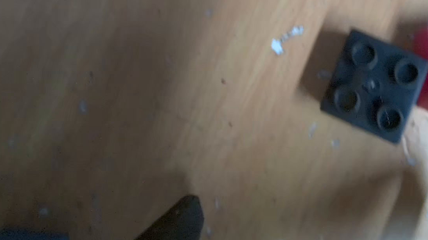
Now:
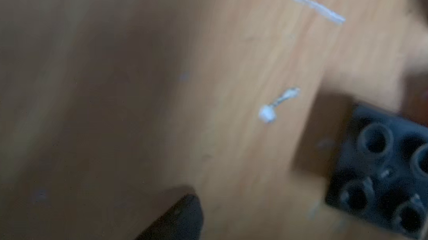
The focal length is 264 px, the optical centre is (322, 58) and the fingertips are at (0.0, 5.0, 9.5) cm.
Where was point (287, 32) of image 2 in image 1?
out of view
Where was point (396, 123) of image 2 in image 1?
[384, 46]
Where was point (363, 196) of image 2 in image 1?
[353, 98]
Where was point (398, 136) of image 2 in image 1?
[384, 54]
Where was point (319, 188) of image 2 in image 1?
[318, 106]
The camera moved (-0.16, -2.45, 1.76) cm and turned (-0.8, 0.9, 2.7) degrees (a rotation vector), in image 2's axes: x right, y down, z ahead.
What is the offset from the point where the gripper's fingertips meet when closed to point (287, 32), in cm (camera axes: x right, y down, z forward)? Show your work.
Same point in image 1: out of view, so can't triangulate
Estimated depth ~ 9.8 cm
Right of the camera = (x - centre x) * depth / focal length = (287 - 322) * 9.8 / 264 = -1.3 cm
Down from the camera = (y - centre y) * depth / focal length = (32 - 58) * 9.8 / 264 = -1.0 cm
Offset = (right, down, depth) - fingertips = (-1.3, -1.0, 9.8) - (0.0, 5.0, 9.5) = (-1.3, -6.0, 0.3) cm
Between the fingers? no
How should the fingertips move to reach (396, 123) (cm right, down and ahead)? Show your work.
Same point in image 1: (384, 46)
Lens distortion: small
Corrected for the turn = (384, 46) rotated by (0.8, -0.9, -2.7) degrees = (379, 40)
Parallax in y = 40 - 123 = -83 px
Pixels from centre = 40 - 58 = -18 px
Depth = (focal length * move down - pixels from centre * move ahead) / parallax = (264 * (-2.45) - (-18) * 1.76) / (-83) = (-646.8 - (-31.68)) / (-83) = -615.12 / (-83) = 7.4 cm
Right of the camera = (x - centre x) * depth / focal length = (396 - 322) * 7.4 / 264 = 2.1 cm
Down from the camera = (y - centre y) * depth / focal length = (123 - 58) * 7.4 / 264 = 1.8 cm
Offset = (right, down, depth) - fingertips = (2.1, 1.8, 7.4) - (0.0, 5.0, 9.5) = (2.1, -3.2, -2.1) cm
Between the fingers? no
